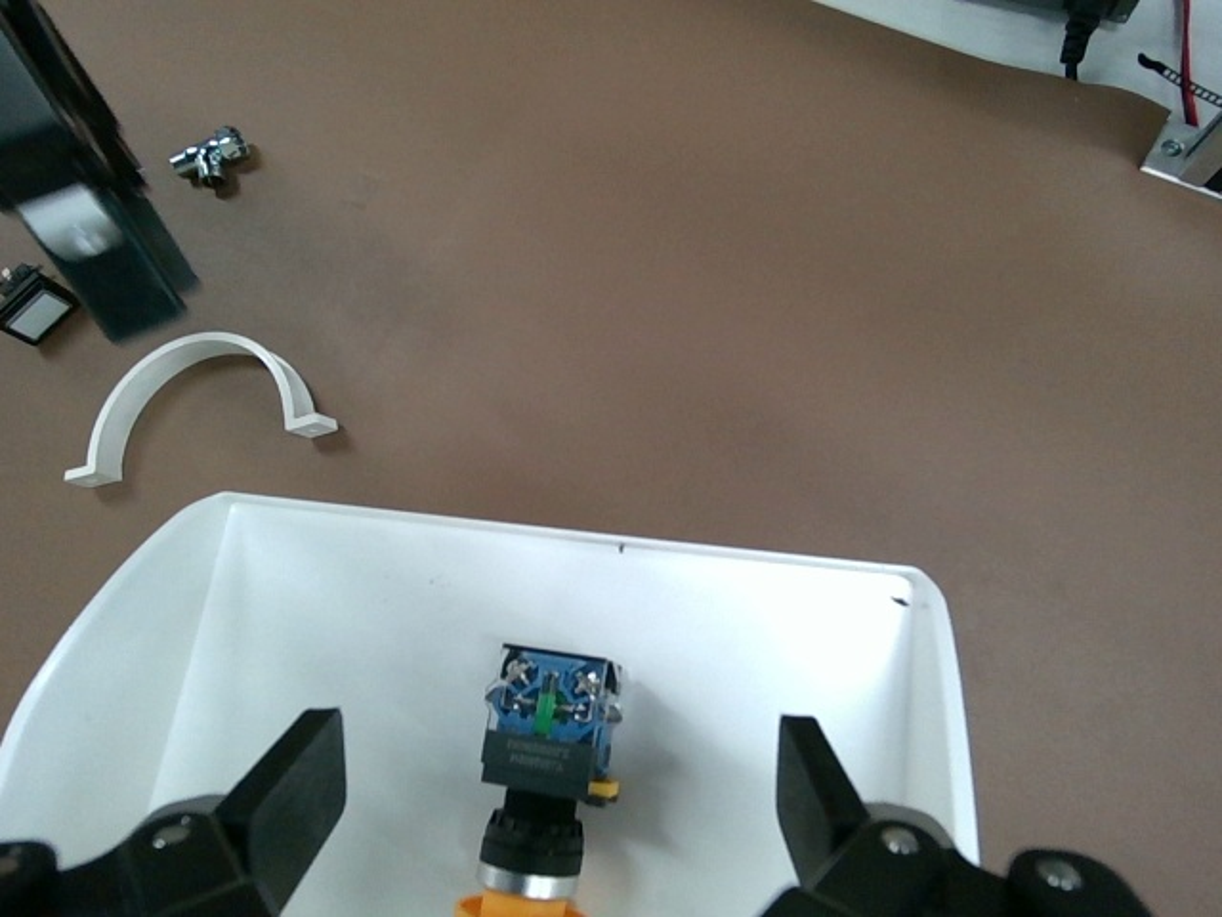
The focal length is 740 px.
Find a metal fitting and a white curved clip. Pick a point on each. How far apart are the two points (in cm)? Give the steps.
Metal fitting: at (201, 163), depth ≈ 57.8 cm
White curved clip: at (167, 362), depth ≈ 54.3 cm
Difference in the image plane ≈ 16.2 cm
Depth difference = 57.8 − 54.3 = 3.5 cm
Distance = √(difference in the image plane² + depth difference²) = √(16.2² + 3.5²) = 16.6 cm
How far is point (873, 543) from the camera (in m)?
0.438
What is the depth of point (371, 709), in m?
0.256
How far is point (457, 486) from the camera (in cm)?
49.4
